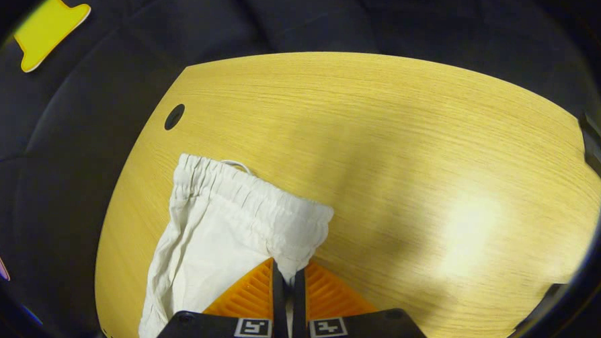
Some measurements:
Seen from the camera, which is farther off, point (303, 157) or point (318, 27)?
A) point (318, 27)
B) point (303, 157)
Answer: A
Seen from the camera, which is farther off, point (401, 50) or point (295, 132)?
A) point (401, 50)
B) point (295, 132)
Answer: A
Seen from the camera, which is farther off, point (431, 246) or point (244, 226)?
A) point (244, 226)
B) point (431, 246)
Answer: A
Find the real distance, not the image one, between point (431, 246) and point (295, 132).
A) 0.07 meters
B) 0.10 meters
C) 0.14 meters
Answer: C
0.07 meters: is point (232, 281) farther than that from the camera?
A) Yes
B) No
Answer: A
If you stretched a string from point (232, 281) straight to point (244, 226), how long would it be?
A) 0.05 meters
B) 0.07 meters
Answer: A
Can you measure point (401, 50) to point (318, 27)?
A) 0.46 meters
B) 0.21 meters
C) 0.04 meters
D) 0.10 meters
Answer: B
